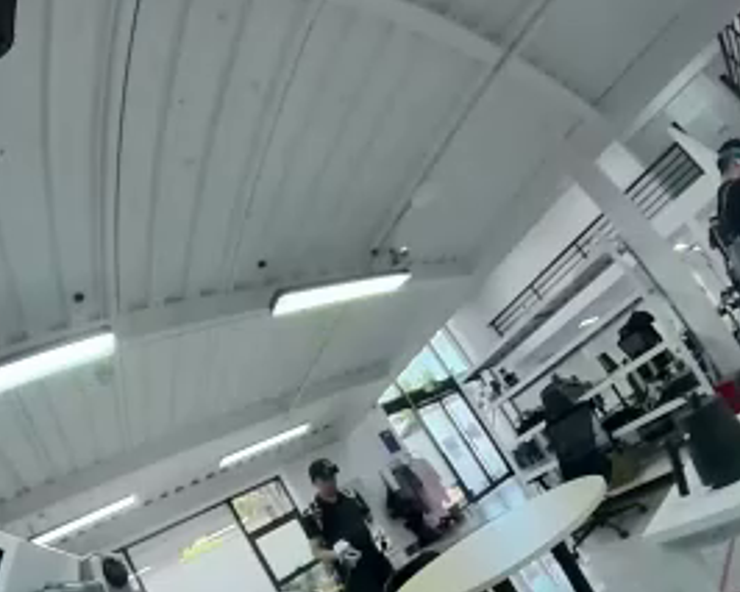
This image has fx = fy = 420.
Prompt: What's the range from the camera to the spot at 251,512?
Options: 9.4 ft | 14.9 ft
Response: 14.9 ft

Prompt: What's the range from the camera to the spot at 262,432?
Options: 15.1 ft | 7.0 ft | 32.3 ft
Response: 15.1 ft

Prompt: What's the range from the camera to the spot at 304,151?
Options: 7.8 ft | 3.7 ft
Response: 7.8 ft

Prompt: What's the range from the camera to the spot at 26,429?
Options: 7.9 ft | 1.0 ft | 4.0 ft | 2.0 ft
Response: 7.9 ft

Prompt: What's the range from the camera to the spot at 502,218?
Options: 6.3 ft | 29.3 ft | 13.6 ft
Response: 13.6 ft

